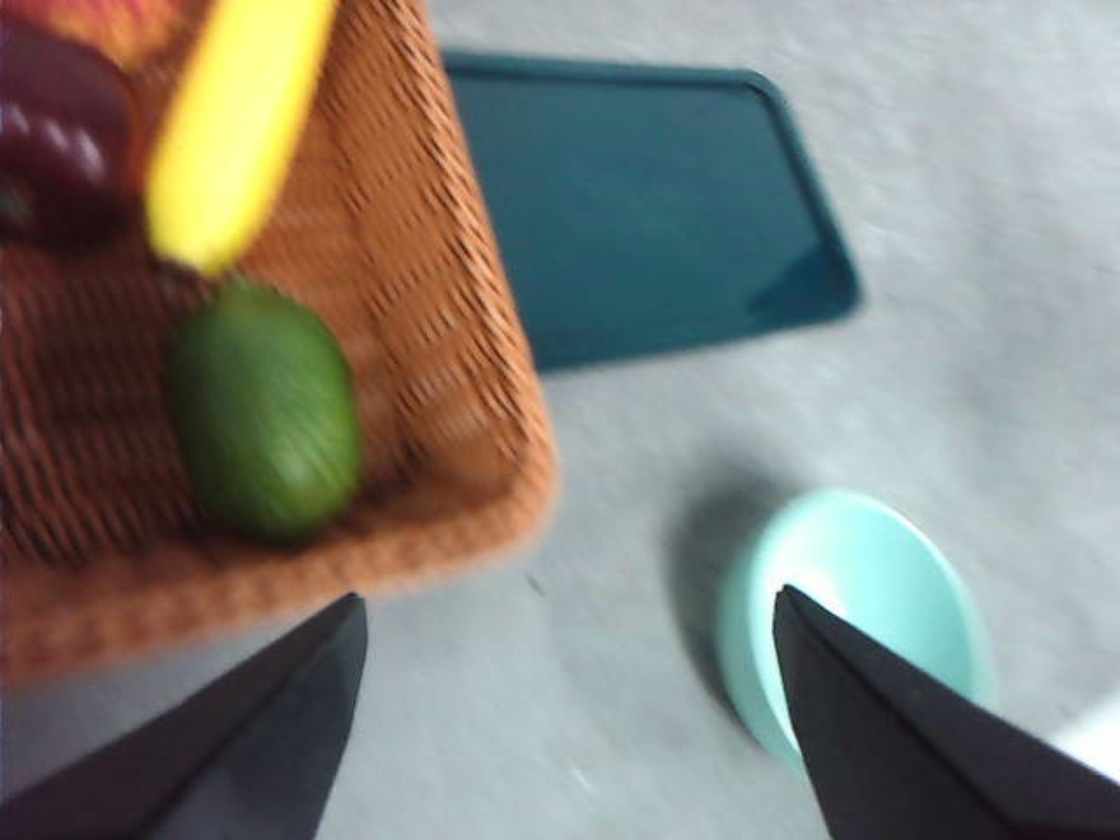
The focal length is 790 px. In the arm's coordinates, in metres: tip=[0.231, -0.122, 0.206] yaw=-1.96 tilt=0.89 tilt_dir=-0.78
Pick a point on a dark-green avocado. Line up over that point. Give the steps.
Dark-green avocado: pixel (266, 410)
Spot straight below the gripper: (352, 718)
Gap right in the image ≈ -0.046 m
Gap up in the image ≈ 0.077 m
Image right, in the arm's axes = (cos(yaw), sin(yaw)) = (cos(-1.96), sin(-1.96)) = (-0.379, -0.925)
Image up, in the arm's axes = (-sin(yaw), cos(yaw)) = (0.925, -0.379)
Move = gap right * image right + gap up * image up = -0.046 * (-0.379, -0.925) + 0.077 * (0.925, -0.379) = (0.089, 0.013) m
New position = tip + move = (0.231, -0.122) + (0.089, 0.013) = (0.320, -0.109) m
Length of the move = sqrt(0.089^2 + 0.013^2) = 0.090 m
Lined up before moving (within 0.02 m)? 0.090 >= 0.02, so no
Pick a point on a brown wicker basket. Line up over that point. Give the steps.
Brown wicker basket: pixel (447, 359)
Spot straight below the gripper: (352, 718)
Gap right in the image ≈ 0.012 m
Gap up in the image ≈ 0.119 m
Image right, in the arm's axes = (cos(yaw), sin(yaw)) = (cos(-1.96), sin(-1.96)) = (-0.379, -0.925)
Image up, in the arm's axes = (-sin(yaw), cos(yaw)) = (0.925, -0.379)
Move = gap right * image right + gap up * image up = 0.012 * (-0.379, -0.925) + 0.119 * (0.925, -0.379) = (0.106, -0.056) m
New position = tip + move = (0.231, -0.122) + (0.106, -0.056) = (0.337, -0.178) m
Length of the move = sqrt(0.106^2 + (-0.056)^2) = 0.120 m
Lined up before moving (within 0.02 m)? 0.120 >= 0.02, so no
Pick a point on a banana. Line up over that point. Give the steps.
Banana: pixel (233, 125)
Spot straight below the gripper: (352, 718)
Gap right in the image ≈ -0.072 m
Gap up in the image ≈ 0.182 m
Image right, in the arm's axes = (cos(yaw), sin(yaw)) = (cos(-1.96), sin(-1.96)) = (-0.379, -0.925)
Image up, in the arm's axes = (-sin(yaw), cos(yaw)) = (0.925, -0.379)
Move = gap right * image right + gap up * image up = -0.072 * (-0.379, -0.925) + 0.182 * (0.925, -0.379) = (0.196, -0.002) m
New position = tip + move = (0.231, -0.122) + (0.196, -0.002) = (0.427, -0.124) m
Length of the move = sqrt(0.196^2 + (-0.002)^2) = 0.196 m
Lined up before moving (within 0.02 m)? 0.196 >= 0.02, so no
